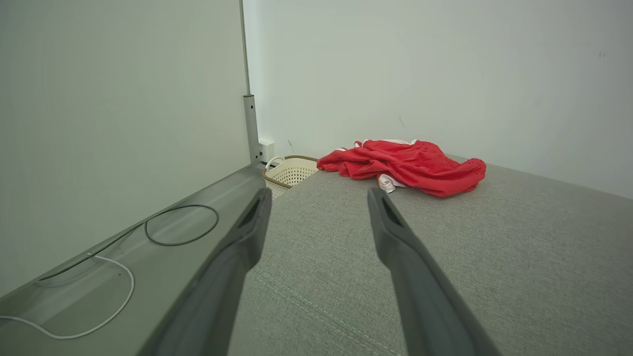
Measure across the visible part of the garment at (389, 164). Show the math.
True size ≈ 28.1 cm
Endpoints: (319, 159), (485, 173)
Size in the image = √((485 - 319)² + (173 - 159)²) = 167 px
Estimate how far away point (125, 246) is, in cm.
72.4
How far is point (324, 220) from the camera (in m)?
0.33
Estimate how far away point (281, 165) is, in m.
1.03
